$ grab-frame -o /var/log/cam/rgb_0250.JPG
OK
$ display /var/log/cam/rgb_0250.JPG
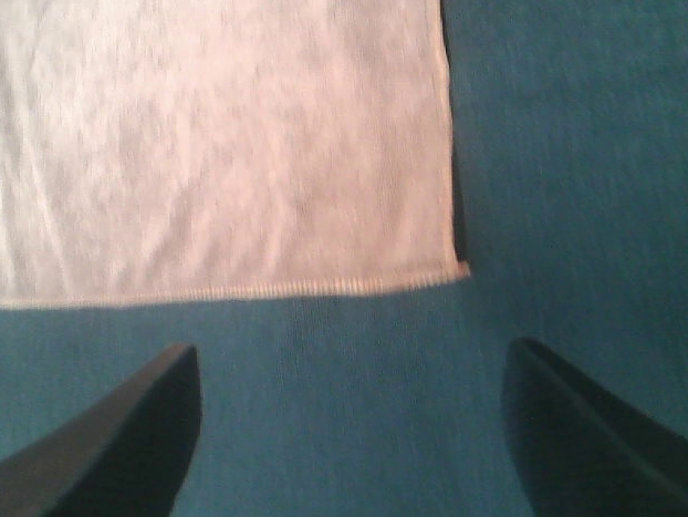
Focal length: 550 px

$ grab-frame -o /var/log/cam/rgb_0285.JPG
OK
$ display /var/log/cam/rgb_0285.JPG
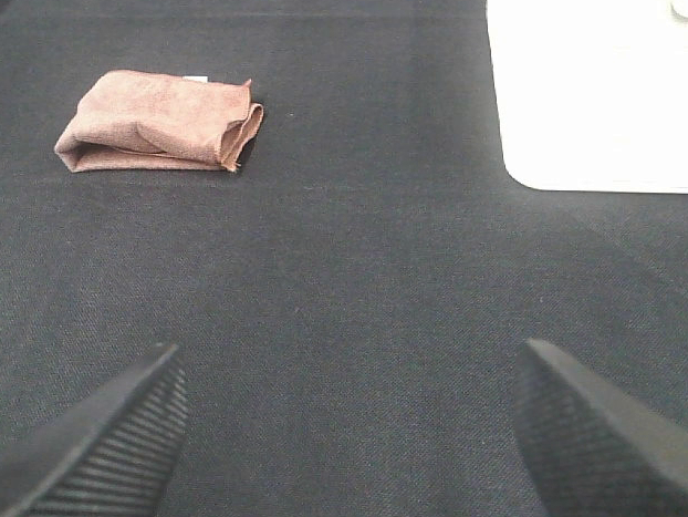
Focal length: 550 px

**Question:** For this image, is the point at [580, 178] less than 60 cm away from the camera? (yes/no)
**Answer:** yes

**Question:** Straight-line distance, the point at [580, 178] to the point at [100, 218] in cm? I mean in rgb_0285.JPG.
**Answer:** 40.4 cm

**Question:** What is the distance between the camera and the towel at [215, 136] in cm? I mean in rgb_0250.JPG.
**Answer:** 26.7 cm

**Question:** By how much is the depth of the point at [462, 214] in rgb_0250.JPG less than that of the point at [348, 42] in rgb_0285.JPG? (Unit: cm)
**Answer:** 39.5 cm

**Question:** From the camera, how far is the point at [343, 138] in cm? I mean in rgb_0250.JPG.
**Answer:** 23.8 cm

